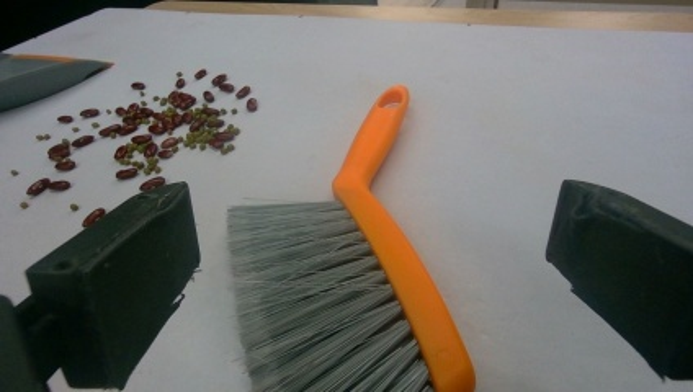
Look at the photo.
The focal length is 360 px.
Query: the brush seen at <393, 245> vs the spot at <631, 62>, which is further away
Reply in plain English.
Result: It would be the spot at <631, 62>.
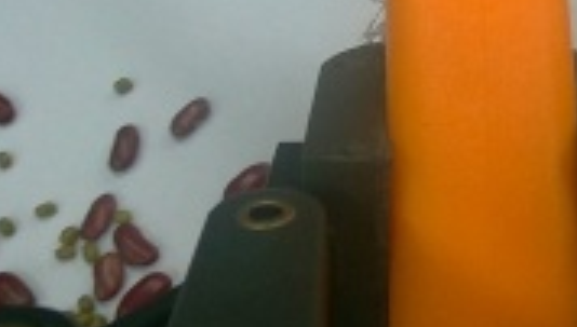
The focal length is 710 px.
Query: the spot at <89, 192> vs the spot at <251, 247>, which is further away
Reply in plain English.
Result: It would be the spot at <89, 192>.
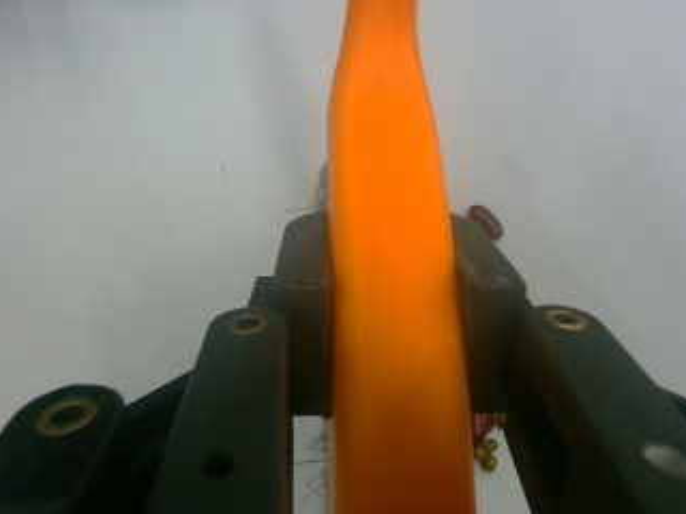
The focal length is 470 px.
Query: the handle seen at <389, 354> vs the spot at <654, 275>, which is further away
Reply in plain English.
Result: It would be the spot at <654, 275>.
